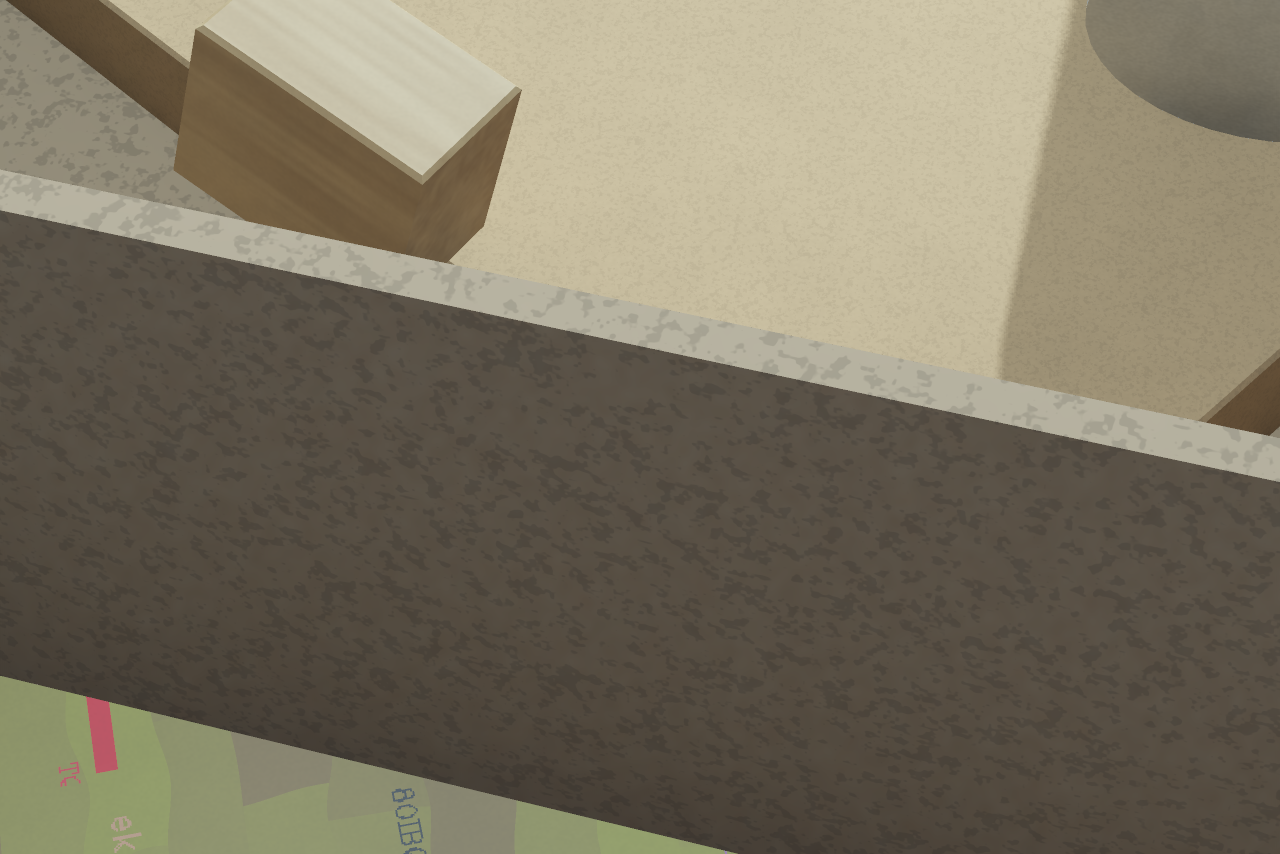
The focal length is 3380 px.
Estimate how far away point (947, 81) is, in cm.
59.4
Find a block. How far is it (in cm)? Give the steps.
Position in the image: (344, 124)
Edges: (187, 83), (504, 149)
Apparent size = √((504 - 187)² + (149 - 83)²) = 324 px
Physical size ≈ 5.2 cm
Depth = focal length · physical size / apparent size = 3380 · 5.2 / 324 = 54.2 cm
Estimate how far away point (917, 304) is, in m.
0.562
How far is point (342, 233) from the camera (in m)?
0.541
